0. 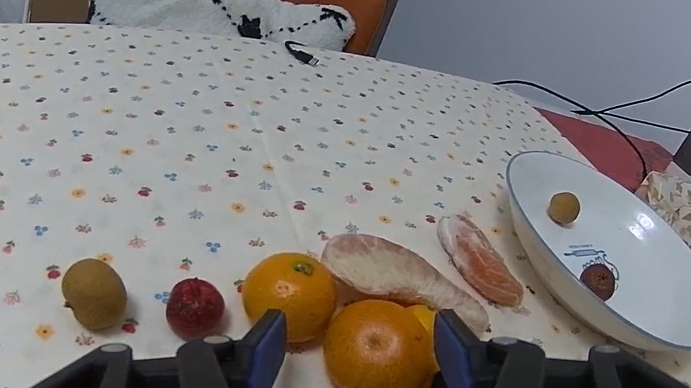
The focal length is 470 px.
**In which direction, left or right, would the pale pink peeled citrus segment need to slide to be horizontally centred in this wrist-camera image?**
Left

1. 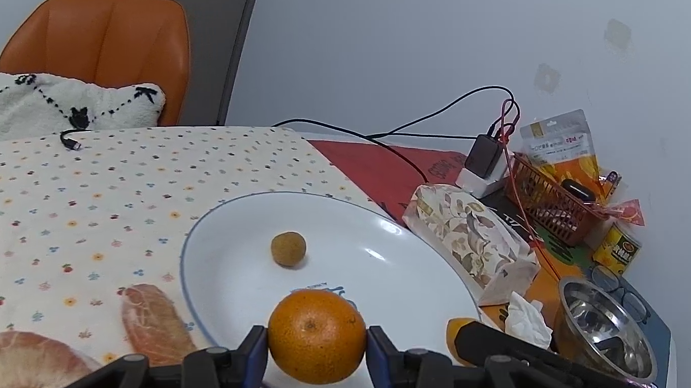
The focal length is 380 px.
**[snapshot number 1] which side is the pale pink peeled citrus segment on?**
Left

